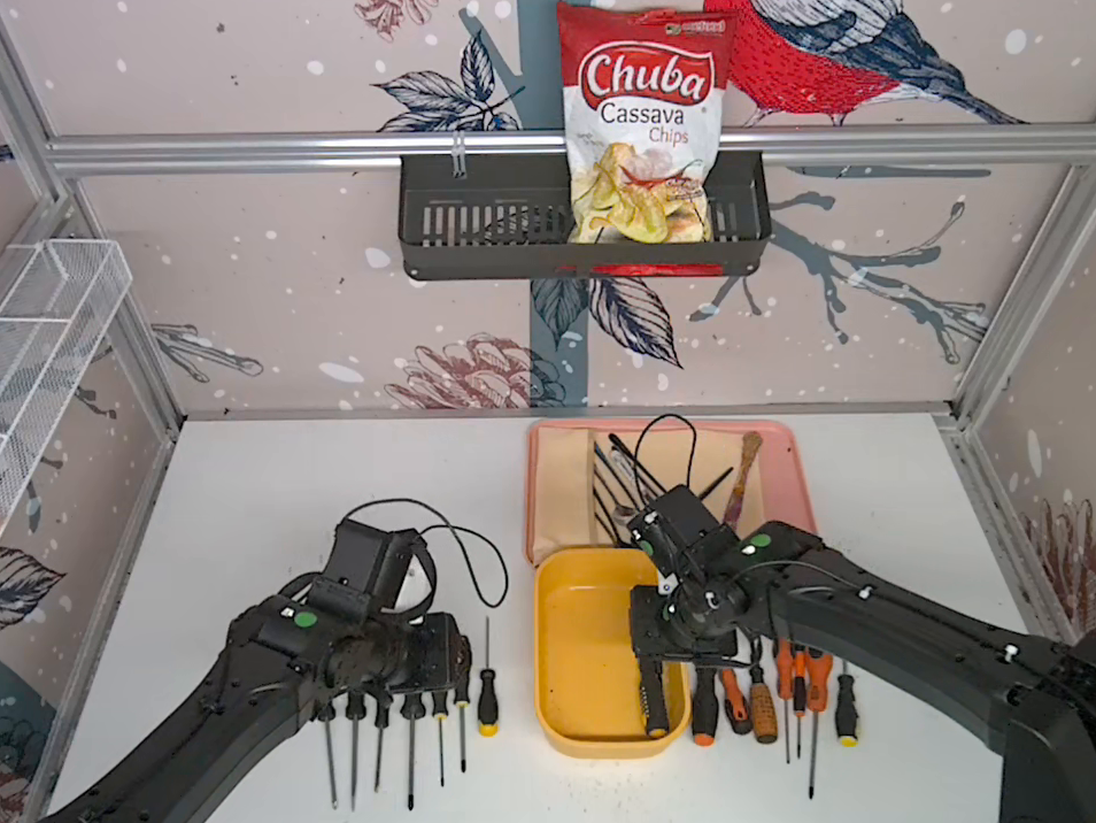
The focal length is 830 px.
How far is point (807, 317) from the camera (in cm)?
118.1
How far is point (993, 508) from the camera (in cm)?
115.6
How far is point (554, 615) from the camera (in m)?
1.012
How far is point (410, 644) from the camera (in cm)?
72.1
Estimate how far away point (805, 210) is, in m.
1.062
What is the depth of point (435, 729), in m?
0.919
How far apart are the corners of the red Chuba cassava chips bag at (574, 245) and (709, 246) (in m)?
0.143
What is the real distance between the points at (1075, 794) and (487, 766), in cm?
58.2
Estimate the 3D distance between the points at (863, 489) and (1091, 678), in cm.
67.1
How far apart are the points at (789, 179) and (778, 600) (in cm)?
63.4
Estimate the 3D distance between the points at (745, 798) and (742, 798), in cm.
0.2
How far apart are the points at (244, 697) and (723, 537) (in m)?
0.392
